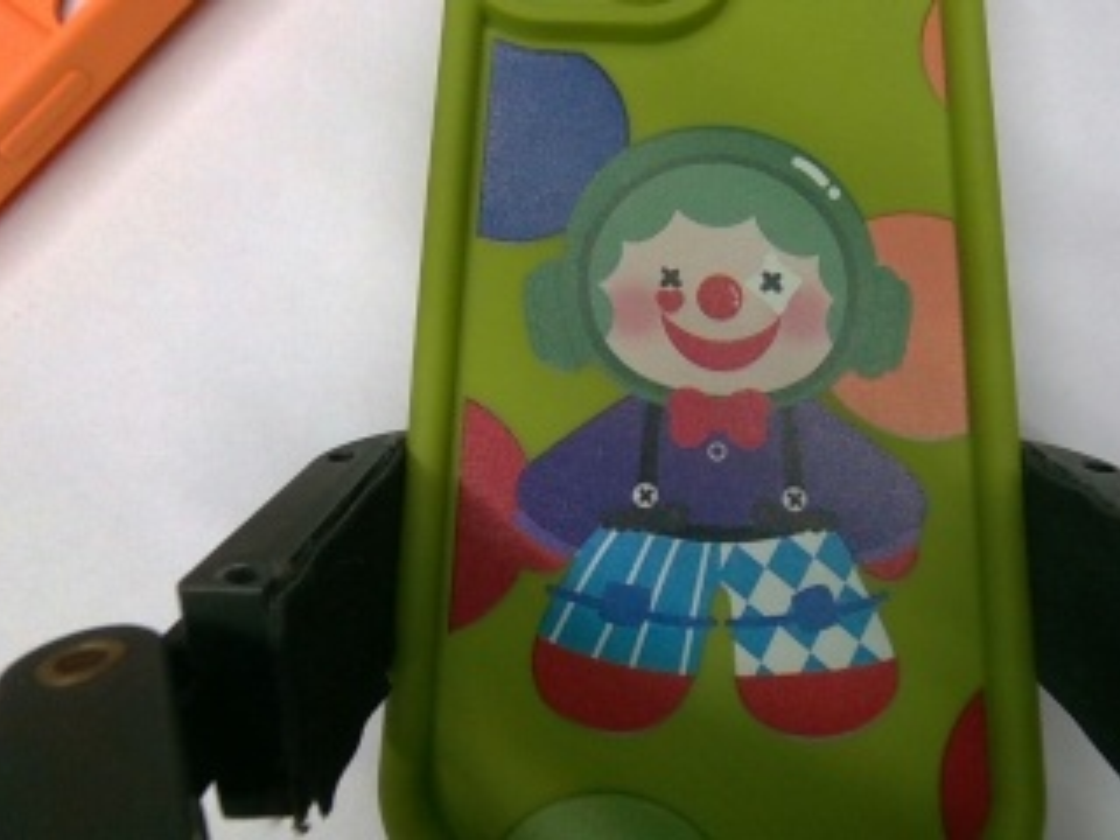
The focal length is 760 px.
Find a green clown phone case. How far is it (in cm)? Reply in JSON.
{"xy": [712, 404], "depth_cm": 7.5}
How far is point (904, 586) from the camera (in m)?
0.071
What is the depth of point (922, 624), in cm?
7.0
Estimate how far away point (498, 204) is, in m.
0.081
